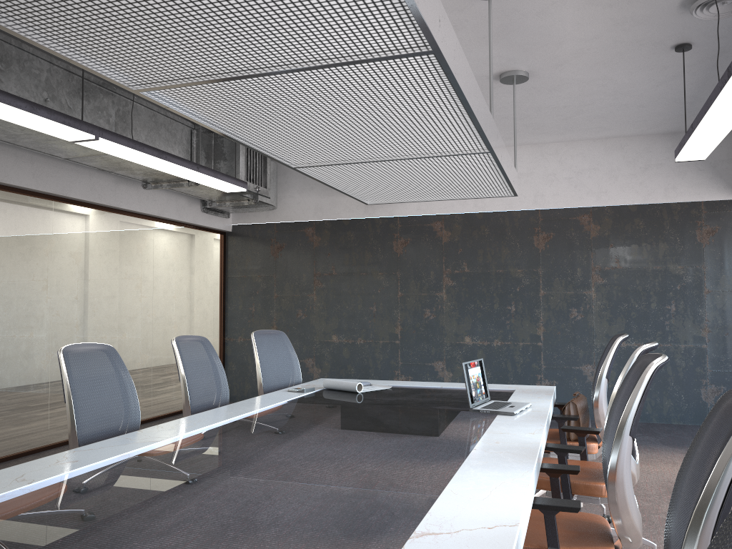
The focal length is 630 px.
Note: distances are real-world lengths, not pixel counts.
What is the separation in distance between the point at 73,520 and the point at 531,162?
23.0 feet

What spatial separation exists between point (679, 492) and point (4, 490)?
205 centimetres

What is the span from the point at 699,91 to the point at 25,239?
6425mm

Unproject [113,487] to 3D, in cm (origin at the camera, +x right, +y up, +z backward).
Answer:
(-86, -72, -215)

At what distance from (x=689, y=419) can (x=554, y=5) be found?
5.13m

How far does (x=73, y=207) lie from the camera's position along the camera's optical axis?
642cm

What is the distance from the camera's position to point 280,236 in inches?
350

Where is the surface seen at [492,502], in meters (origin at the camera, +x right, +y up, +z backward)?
(0.39, -0.70, -1.95)

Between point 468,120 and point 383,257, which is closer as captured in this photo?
point 468,120

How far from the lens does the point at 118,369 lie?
347 cm

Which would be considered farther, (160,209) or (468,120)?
(160,209)

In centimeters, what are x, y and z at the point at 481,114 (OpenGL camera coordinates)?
(61, 85, -334)

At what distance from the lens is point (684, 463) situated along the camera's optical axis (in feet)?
5.36

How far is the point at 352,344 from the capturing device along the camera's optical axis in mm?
8485

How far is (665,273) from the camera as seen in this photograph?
732 centimetres

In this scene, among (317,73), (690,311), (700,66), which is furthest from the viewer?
(690,311)

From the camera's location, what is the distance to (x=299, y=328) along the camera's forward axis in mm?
8733

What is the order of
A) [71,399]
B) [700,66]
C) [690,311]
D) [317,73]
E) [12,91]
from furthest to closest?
[690,311] > [700,66] > [12,91] > [71,399] > [317,73]

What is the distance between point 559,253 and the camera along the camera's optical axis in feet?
25.3

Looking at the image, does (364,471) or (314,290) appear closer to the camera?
(364,471)

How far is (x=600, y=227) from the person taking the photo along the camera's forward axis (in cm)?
757

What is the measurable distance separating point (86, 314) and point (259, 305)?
2766 mm

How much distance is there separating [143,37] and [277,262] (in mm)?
6682
